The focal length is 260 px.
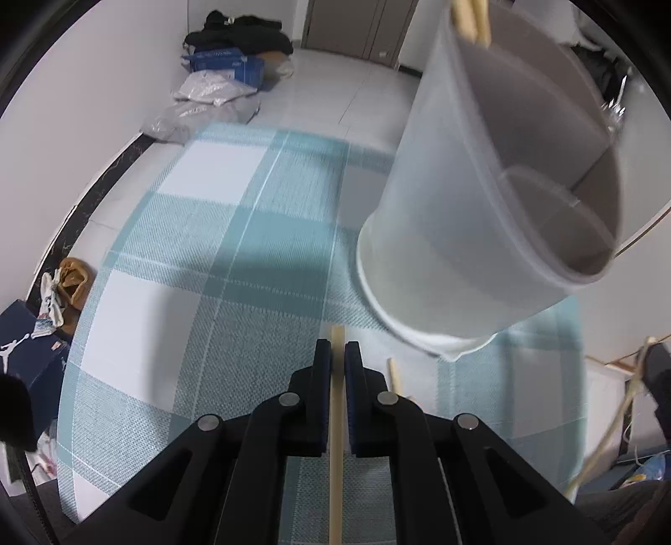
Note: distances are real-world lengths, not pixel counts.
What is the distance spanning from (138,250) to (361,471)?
19.6cm

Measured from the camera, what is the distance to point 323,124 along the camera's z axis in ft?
3.14

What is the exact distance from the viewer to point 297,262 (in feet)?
0.52

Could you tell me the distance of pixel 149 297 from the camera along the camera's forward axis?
5.07 inches

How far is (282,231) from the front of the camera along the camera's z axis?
0.550ft

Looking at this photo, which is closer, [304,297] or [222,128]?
[304,297]

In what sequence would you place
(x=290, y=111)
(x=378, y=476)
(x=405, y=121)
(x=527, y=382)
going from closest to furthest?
(x=378, y=476) < (x=527, y=382) < (x=290, y=111) < (x=405, y=121)

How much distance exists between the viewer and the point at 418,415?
68mm

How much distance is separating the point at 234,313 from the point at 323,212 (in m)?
0.10

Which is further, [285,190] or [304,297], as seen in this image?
[285,190]

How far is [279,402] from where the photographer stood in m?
0.08

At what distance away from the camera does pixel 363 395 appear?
0.08 metres

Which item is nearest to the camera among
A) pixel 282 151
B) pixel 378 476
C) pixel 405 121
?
pixel 378 476

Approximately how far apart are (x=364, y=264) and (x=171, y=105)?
3.853ft

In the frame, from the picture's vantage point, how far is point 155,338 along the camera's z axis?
0.12m

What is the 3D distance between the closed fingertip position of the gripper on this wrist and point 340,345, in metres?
0.008

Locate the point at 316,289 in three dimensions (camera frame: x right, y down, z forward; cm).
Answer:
(-1.1, 0.2, 15.4)

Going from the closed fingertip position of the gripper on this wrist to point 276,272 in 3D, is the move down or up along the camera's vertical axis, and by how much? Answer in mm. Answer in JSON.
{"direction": "up", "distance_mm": 43}

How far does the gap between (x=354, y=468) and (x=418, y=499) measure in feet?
0.29

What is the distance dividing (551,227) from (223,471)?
0.453ft

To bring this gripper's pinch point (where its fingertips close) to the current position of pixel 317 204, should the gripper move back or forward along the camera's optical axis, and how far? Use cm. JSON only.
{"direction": "forward", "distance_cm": 5.3}

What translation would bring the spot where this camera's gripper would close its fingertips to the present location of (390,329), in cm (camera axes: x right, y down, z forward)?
(3.4, -0.9, 2.1)

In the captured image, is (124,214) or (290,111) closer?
(124,214)

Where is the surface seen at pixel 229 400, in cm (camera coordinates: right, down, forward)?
(-5.5, 6.0, 11.7)

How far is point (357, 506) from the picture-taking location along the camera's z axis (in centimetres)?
10.2

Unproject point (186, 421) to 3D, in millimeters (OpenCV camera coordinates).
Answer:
(-78, 71, 106)

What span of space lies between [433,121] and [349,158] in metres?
0.17
